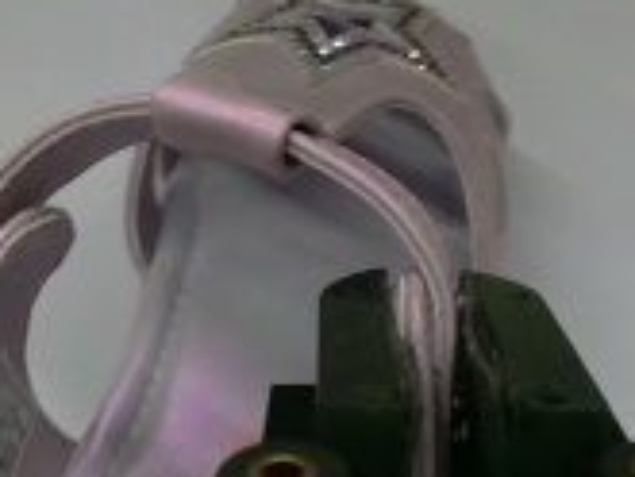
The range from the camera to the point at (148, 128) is 12.4 cm.
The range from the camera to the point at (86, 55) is 23.6 cm.
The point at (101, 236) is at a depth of 20.0 cm.
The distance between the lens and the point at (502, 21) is 24.1 cm.
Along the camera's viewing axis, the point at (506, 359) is 8.4 cm out.
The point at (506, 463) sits 7.6 cm from the camera.
